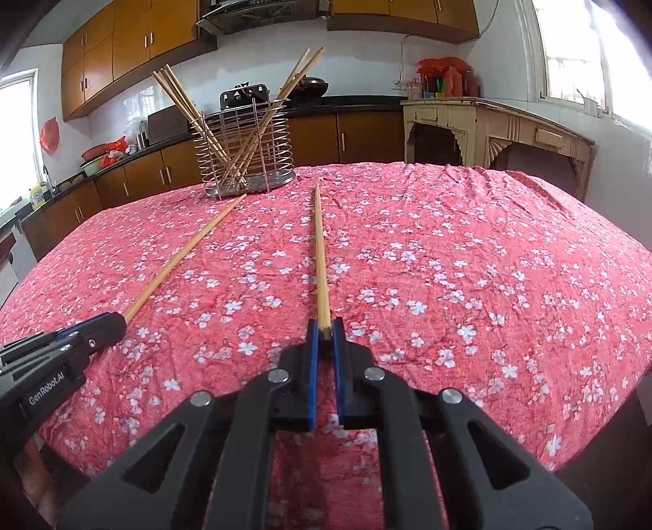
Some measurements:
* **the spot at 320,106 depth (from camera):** 1.29 m
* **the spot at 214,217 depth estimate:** 0.28 m
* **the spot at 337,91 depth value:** 1.60 m
